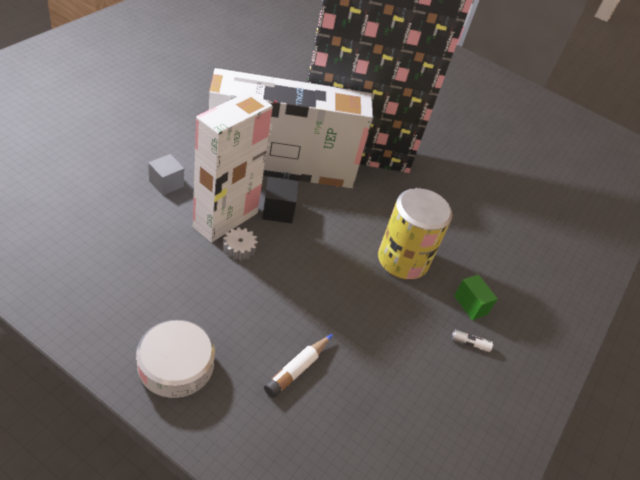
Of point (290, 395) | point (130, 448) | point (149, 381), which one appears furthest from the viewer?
point (130, 448)

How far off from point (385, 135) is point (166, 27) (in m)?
0.510

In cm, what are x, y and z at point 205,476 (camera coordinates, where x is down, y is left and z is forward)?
(24.2, 11.7, 64.3)

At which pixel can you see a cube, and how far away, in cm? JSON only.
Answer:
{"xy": [166, 174], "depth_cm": 87.6}

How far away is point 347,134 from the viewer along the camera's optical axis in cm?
89.8

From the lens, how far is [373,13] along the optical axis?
2.715 feet

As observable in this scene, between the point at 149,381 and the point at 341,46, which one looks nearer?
the point at 149,381

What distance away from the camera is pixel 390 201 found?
0.971 metres

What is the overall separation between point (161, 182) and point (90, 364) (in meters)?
0.284

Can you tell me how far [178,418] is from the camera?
0.680 m

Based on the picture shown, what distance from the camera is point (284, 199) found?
0.871 m

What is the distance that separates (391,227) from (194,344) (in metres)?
0.298

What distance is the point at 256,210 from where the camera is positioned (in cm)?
89.8

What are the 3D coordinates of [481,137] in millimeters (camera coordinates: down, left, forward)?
(-184, -290, 1127)

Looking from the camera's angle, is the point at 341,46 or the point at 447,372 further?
the point at 341,46

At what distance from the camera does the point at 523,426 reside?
2.447 ft

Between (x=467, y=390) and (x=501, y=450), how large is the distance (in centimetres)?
7.9

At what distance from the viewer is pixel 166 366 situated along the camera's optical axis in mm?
680
